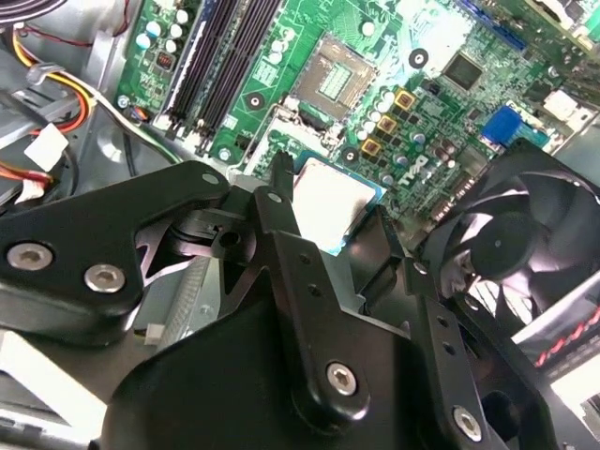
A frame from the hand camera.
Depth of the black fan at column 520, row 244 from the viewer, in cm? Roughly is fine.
about 17 cm
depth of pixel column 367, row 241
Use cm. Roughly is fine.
about 14 cm
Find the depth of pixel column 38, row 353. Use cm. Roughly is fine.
about 6 cm
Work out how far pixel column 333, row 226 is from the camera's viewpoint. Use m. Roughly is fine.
about 0.15 m
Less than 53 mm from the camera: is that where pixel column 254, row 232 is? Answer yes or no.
no
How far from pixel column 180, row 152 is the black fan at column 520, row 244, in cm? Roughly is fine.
about 22 cm
